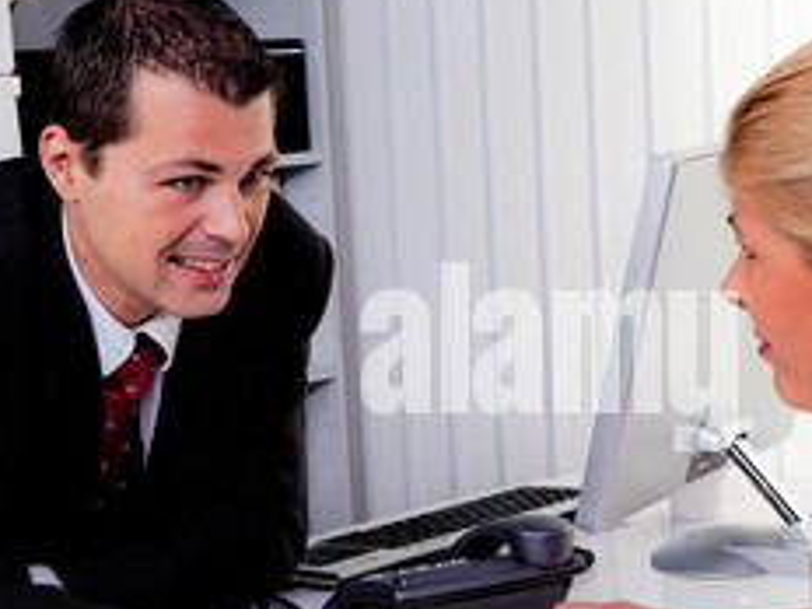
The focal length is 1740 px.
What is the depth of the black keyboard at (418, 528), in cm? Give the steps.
Edges: (295, 570), (578, 492)
Physical size ~ 32.9 cm
Size in the image = sqrt((578 - 295)**2 + (570 - 492)**2) = 294 px
Distance = focal length * physical size / size in the image = 1740 * 32.9 / 294 = 194.7 cm
